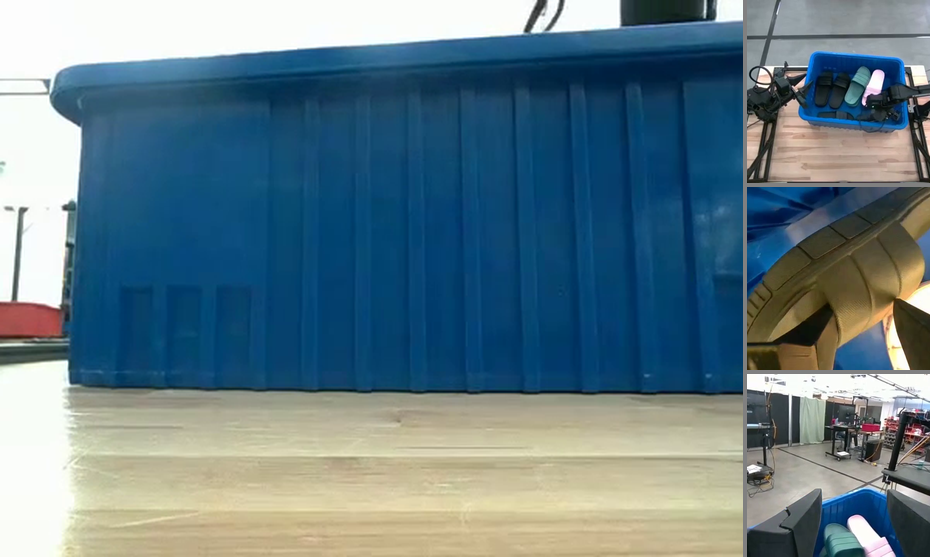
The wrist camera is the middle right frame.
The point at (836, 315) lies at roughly 9 cm from the camera.
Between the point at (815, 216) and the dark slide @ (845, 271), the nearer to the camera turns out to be the dark slide @ (845, 271).
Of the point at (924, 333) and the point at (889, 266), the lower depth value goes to the point at (924, 333).
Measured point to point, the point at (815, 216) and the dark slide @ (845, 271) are 16 cm apart.
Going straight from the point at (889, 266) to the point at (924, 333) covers 4 cm.
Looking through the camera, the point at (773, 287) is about 10 cm away.
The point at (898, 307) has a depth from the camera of 9 cm.
